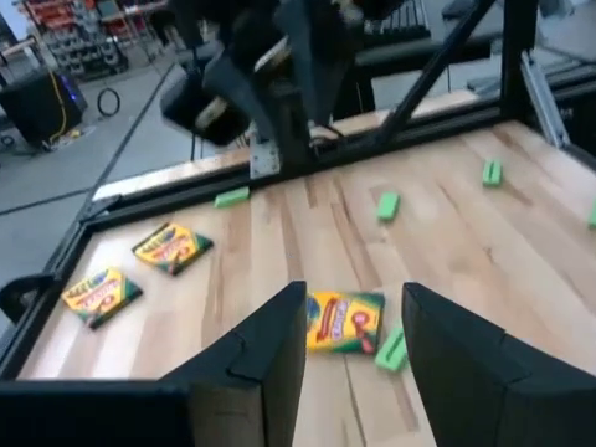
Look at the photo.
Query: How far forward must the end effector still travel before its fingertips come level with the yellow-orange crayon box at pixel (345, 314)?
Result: 9.8 in
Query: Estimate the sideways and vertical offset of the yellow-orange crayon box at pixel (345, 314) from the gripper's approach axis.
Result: 0.7 in to the right, 6.4 in down
